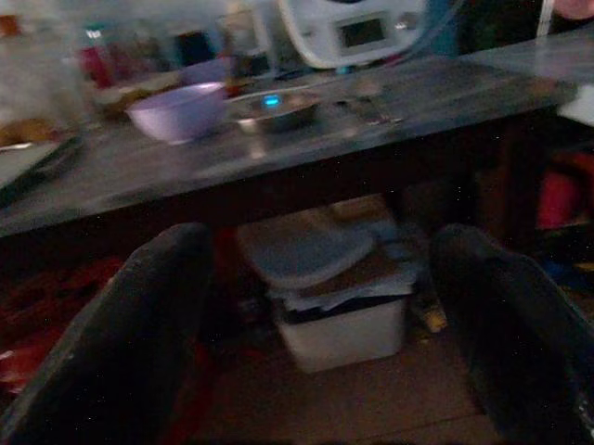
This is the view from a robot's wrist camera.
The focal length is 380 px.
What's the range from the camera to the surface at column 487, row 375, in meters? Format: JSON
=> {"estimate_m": 0.073}
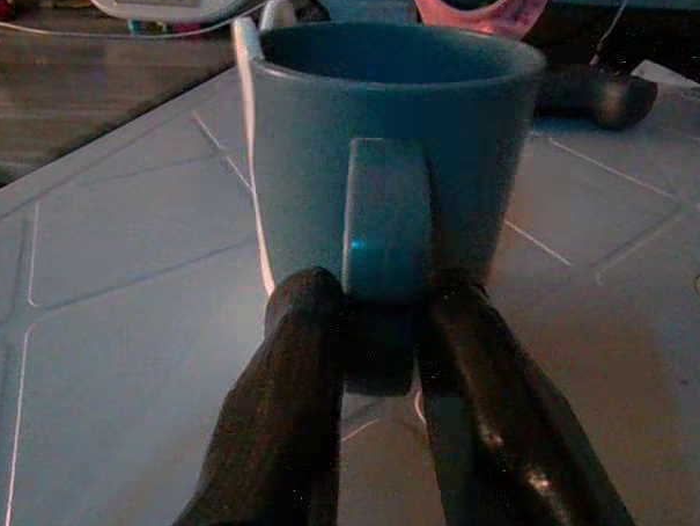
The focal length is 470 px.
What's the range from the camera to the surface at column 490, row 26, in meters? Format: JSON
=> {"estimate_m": 0.476}
